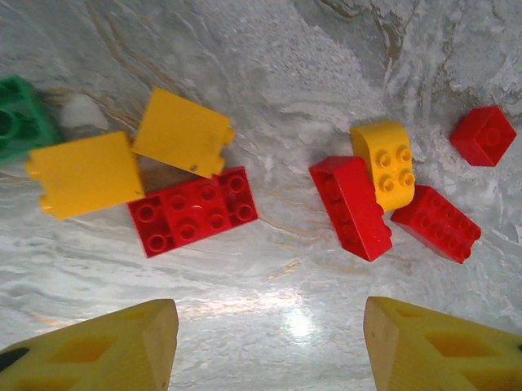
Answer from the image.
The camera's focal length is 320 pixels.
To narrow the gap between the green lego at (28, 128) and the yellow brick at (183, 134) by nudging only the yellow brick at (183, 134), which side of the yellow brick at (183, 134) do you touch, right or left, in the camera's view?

right

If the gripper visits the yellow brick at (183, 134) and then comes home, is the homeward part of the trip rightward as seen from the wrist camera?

yes

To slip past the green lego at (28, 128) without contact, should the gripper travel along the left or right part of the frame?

right

